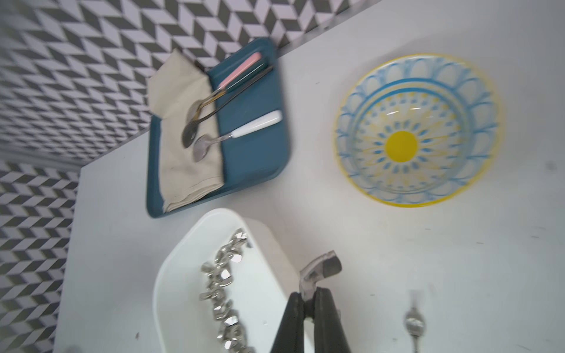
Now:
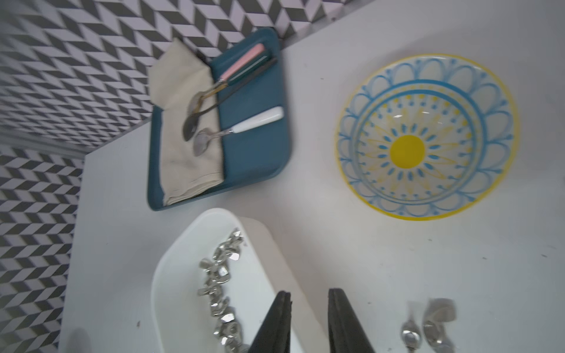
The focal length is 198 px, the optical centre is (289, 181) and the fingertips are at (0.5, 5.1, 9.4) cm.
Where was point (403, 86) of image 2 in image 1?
[395, 85]
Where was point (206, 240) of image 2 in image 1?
[207, 243]
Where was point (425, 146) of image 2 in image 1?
[418, 141]
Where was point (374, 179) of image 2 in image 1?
[371, 173]
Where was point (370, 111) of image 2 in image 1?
[364, 110]
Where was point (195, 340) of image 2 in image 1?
[198, 345]
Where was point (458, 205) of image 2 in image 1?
[451, 190]
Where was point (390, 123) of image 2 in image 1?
[384, 120]
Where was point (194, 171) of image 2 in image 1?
[194, 176]
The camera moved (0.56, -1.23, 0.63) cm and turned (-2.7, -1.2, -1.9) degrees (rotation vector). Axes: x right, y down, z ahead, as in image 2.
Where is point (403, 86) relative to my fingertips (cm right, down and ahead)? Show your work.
Same point in image 1: (395, 85)
Lens distortion: small
Without the rotation = (395, 85) rotated by (2.7, 1.2, 1.9) degrees = (406, 76)
Disparity in y = 76 − 86 = -10 px
Pixels from centre = 76 − 181 = -105 px
Depth = (focal length × move down − pixels from centre × move ahead) ÷ disparity = (198 × (-1.23) − (-105) × 0.63) ÷ (-10) = (-243.54 − (-66.15)) ÷ (-10) = -177.39 ÷ (-10) = 17.7 cm
Right of the camera ≈ 10.1 cm
Down from the camera ≈ -8.0 cm
Offset = (right, down, depth) − fingertips = (10.1, -8.0, 17.7) − (0.5, 5.1, 9.4) = (9.6, -13.1, 8.3) cm
Between the fingers? no
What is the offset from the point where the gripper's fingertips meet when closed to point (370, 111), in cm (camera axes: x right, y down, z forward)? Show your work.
Same point in image 1: (364, 110)
Lens distortion: small
Without the rotation = (364, 110) rotated by (2.7, 1.2, 1.9) degrees = (373, 101)
Disparity in y = 101 − 111 = -10 px
Pixels from centre = 101 − 181 = -80 px
Depth = (focal length × move down − pixels from centre × move ahead) ÷ disparity = (198 × (-1.23) − (-80) × 0.63) ÷ (-10) = (-243.54 − (-50.4)) ÷ (-10) = -193.14 ÷ (-10) = 19.3 cm
Right of the camera ≈ 7.9 cm
Down from the camera ≈ -6.4 cm
Offset = (right, down, depth) − fingertips = (7.9, -6.4, 19.3) − (0.5, 5.1, 9.4) = (7.4, -11.5, 9.9) cm
Between the fingers? no
